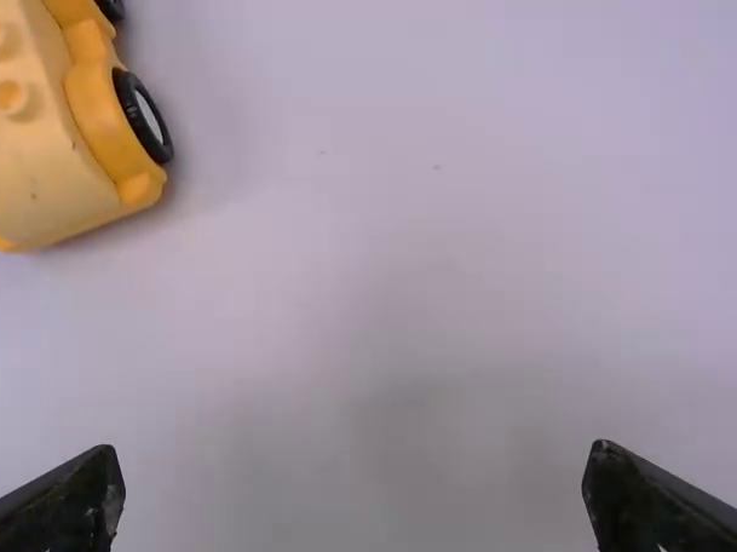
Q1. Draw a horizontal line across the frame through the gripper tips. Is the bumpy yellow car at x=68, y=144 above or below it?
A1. above

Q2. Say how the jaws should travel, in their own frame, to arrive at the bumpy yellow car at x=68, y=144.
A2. left: 70 mm / up: 56 mm / forward: 49 mm

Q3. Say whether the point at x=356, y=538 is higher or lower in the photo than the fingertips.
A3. lower

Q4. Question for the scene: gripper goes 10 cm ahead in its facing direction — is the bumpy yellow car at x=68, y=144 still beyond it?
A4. nope

